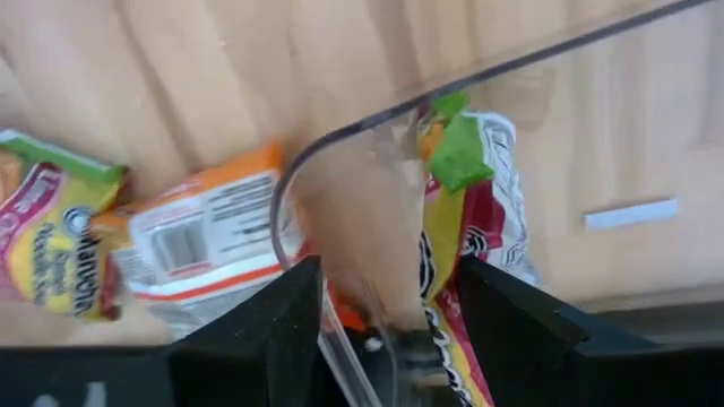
Would you say the orange packet at [204, 243] is less than 100 millimeters from the gripper's fingertips?
no
From the wrist cam's point of view, where is the green-and-pink packet at [470, 226] relative to the gripper's aim, horizontally and vertically in millimetres? Roughly is fine.
Relative to where the gripper currently aims, the green-and-pink packet at [470, 226] lies 21 millimeters right and 14 millimeters up.
